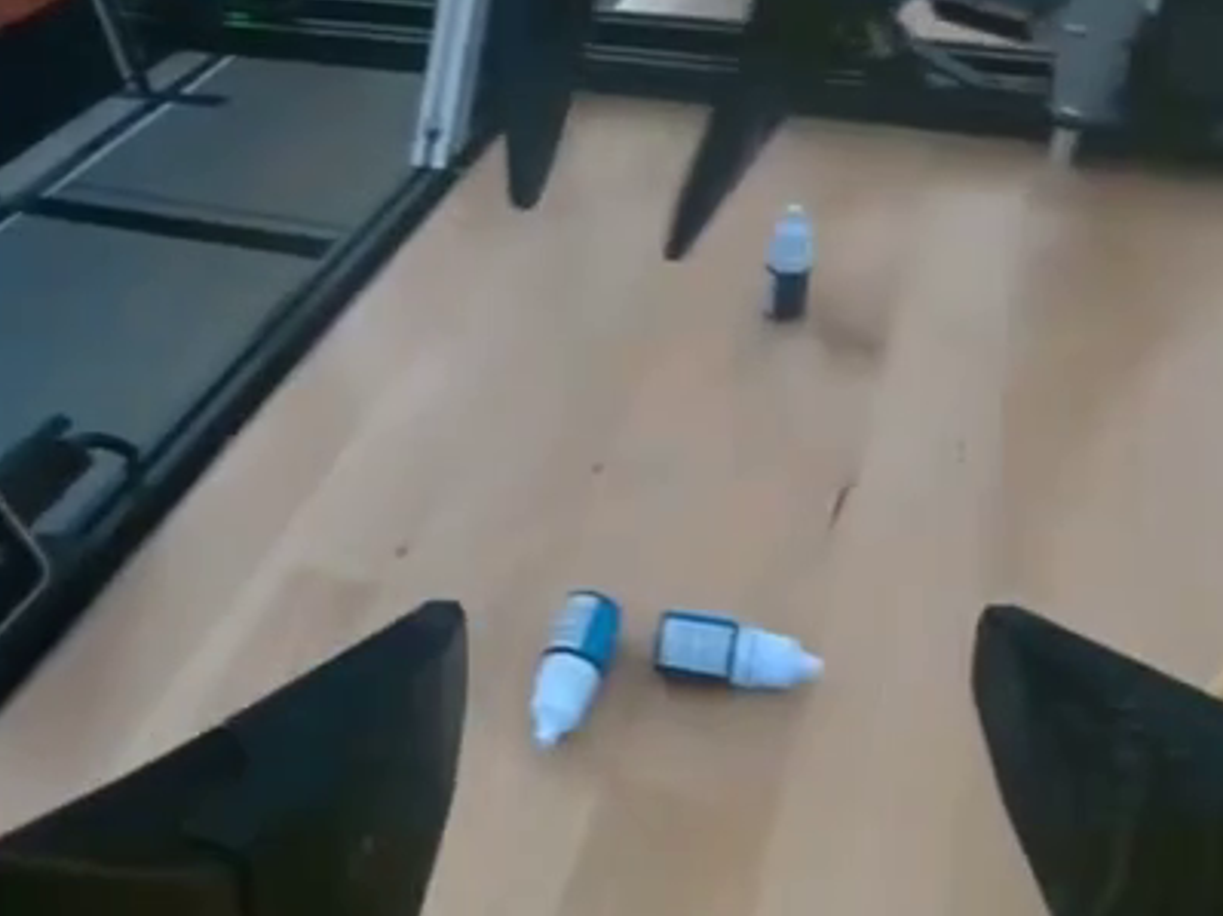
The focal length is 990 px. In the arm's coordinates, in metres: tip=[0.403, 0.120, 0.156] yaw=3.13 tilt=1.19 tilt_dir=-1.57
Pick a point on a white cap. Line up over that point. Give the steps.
White cap: at (773, 666)
Where the gripper would land: below the image
Gap right in the image ≈ 0.022 m
Gap up in the image ≈ 0.107 m
Image right, in the arm's axes = (cos(yaw), sin(yaw)) = (cos(3.13), sin(3.13)) = (-1.000, 0.012)
Image up, in the arm's axes = (-sin(yaw), cos(yaw)) = (-0.012, -1.000)
Move = gap right · image right + gap up · image up = 0.022 · (-1.000, 0.012) + 0.107 · (-0.012, -1.000) = (-0.023, -0.107) m
New position = tip + move = (0.403, 0.120) + (-0.023, -0.107) = (0.380, 0.013) m
Length of the move = √((-0.023)² + (-0.107)²) = 0.109 m
Lined up already (within 0.02 m)? 0.109 ≥ 0.02, so no
